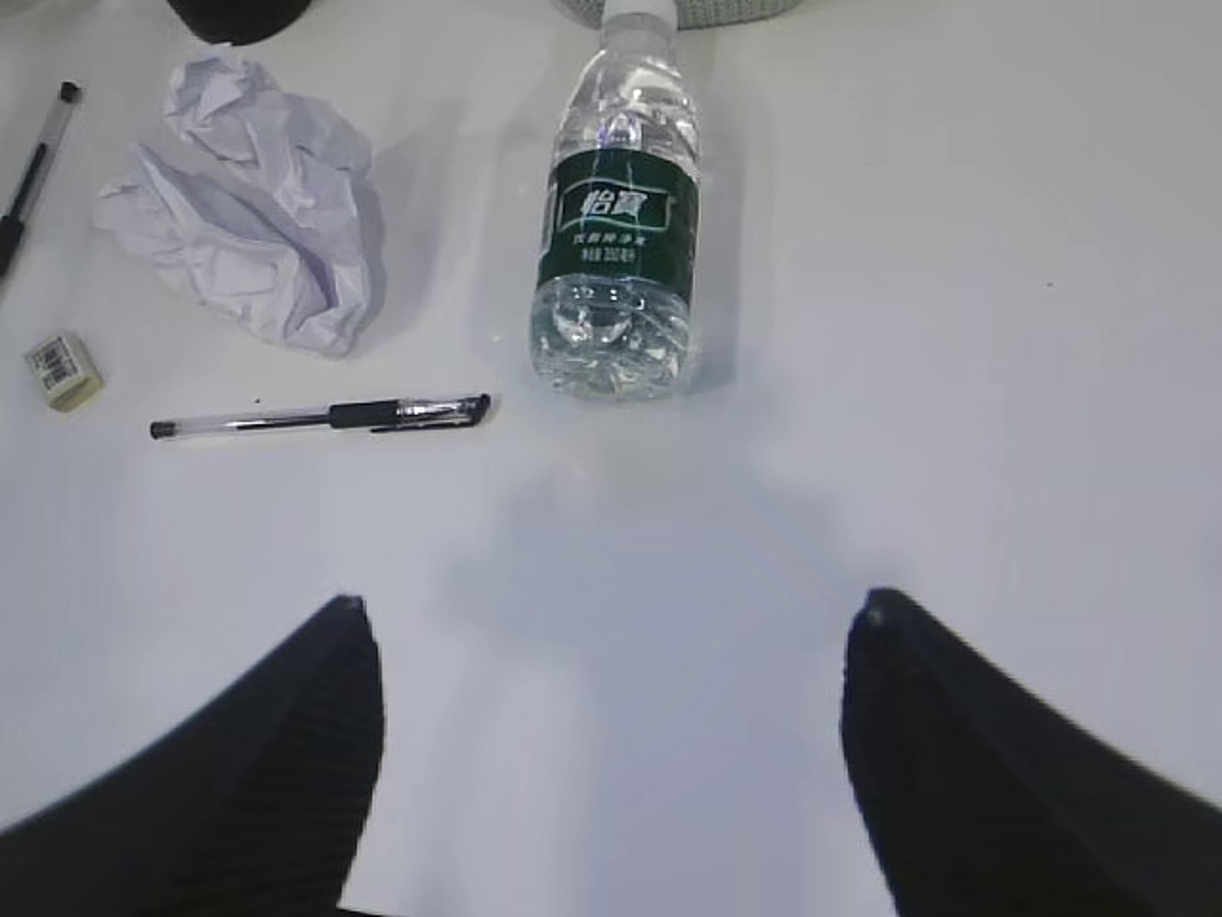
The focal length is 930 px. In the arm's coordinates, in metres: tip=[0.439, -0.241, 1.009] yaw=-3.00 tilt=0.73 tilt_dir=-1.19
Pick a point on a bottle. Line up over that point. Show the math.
Bottle: at (615, 230)
Going straight down, the gripper lands at: (730, 665)
Gap right in the image ~ -0.031 m
Gap up in the image ~ 0.153 m
Image right, in the arm's axes = (cos(yaw), sin(yaw)) = (cos(-3.00), sin(-3.00)) = (-0.990, -0.141)
Image up, in the arm's axes = (-sin(yaw), cos(yaw)) = (0.141, -0.990)
Move = gap right * image right + gap up * image up = -0.031 * (-0.990, -0.141) + 0.153 * (0.141, -0.990) = (0.052, -0.147) m
New position = tip + move = (0.439, -0.241) + (0.052, -0.147) = (0.491, -0.388) m
Distance to move = sqrt(0.052**2 + (-0.147)**2) = 0.156 m
Lined up before the move (within 0.02 m)? 0.156 >= 0.02, so no
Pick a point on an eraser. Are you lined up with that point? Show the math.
Eraser: at (62, 369)
Going straight down, the gripper lands at: (730, 665)
Gap right in the image ~ -0.294 m
Gap up in the image ~ 0.136 m
Image right, in the arm's axes = (cos(yaw), sin(yaw)) = (cos(-3.00), sin(-3.00)) = (-0.990, -0.141)
Image up, in the arm's axes = (-sin(yaw), cos(yaw)) = (0.141, -0.990)
Move = gap right * image right + gap up * image up = -0.294 * (-0.990, -0.141) + 0.136 * (0.141, -0.990) = (0.310, -0.093) m
New position = tip + move = (0.439, -0.241) + (0.310, -0.093) = (0.749, -0.334) m
Distance to move = sqrt(0.310**2 + (-0.093)**2) = 0.324 m
Lined up (within 0.02 m)? 0.324 >= 0.02, so no
